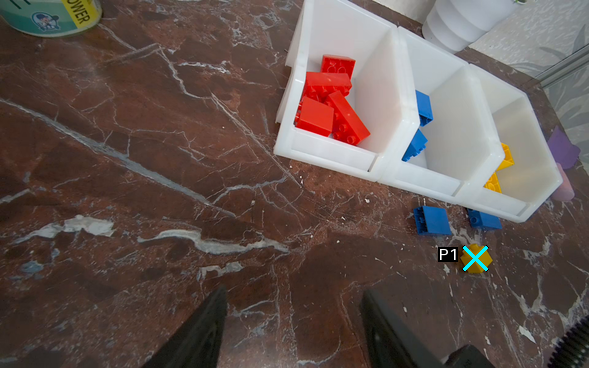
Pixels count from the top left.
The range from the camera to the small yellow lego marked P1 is 10.1 inches.
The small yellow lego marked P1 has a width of 1.4 inches.
